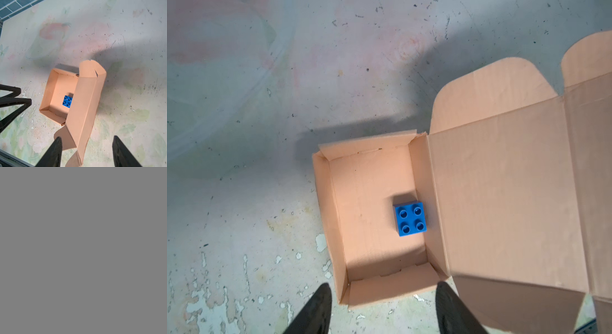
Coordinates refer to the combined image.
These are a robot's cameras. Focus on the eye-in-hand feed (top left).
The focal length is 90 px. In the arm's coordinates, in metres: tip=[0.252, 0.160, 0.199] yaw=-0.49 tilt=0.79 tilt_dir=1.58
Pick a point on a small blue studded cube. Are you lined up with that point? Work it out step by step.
Small blue studded cube: at (67, 101)
Spot straight below the gripper: (114, 120)
Gap right in the picture ≈ -0.142 m
Gap up in the picture ≈ 0.052 m
Picture right, in the arm's axes = (cos(yaw), sin(yaw)) = (cos(-0.49), sin(-0.49)) = (0.882, -0.471)
Picture up, in the arm's axes = (-sin(yaw), cos(yaw)) = (0.471, 0.882)
Move = gap right × picture right + gap up × picture up = -0.142 × (0.882, -0.471) + 0.052 × (0.471, 0.882) = (-0.101, 0.113) m
Goal = tip + move = (0.252, 0.160) + (-0.101, 0.113) = (0.151, 0.273) m
Length of the move = √((-0.101)² + 0.113²) = 0.152 m
Lined up (within 0.02 m)? 0.152 ≥ 0.02, so no
